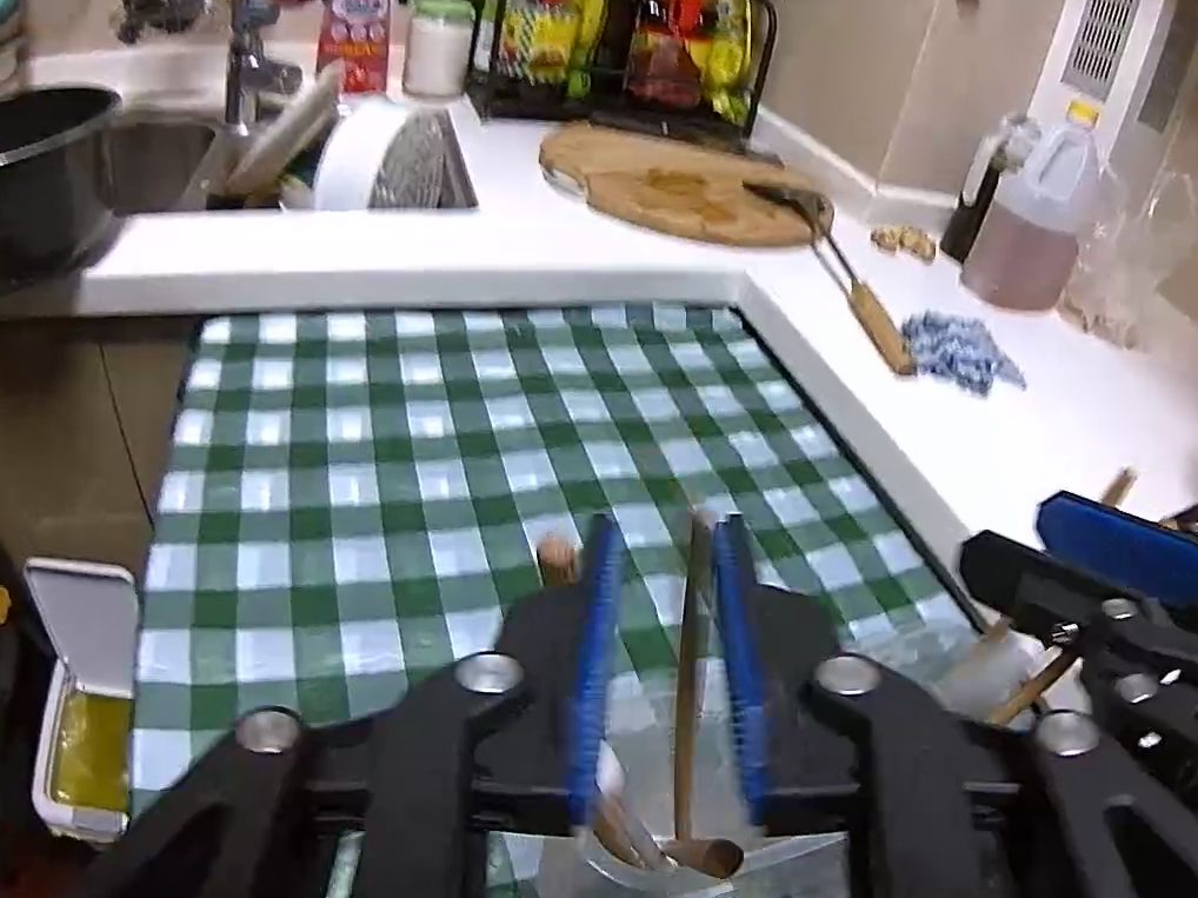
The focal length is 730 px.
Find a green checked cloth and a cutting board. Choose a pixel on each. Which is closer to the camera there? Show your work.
Green checked cloth: at (371, 478), depth ≈ 42.3 cm
Cutting board: at (658, 185), depth ≈ 76.7 cm
Compare the depths: 42.3 < 76.7
Answer: green checked cloth
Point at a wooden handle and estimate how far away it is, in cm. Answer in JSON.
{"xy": [867, 307], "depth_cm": 62.5}
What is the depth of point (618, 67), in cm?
98.8
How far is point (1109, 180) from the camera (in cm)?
71.6
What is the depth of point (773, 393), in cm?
60.6
